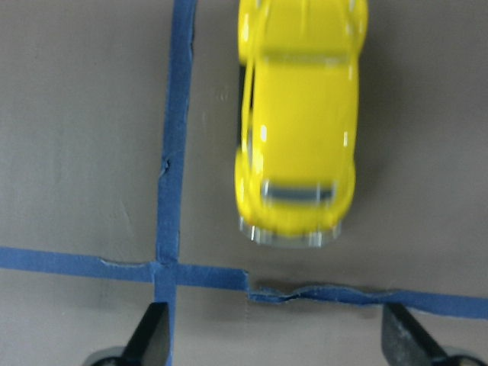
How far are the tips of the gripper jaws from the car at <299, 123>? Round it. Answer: 9 cm
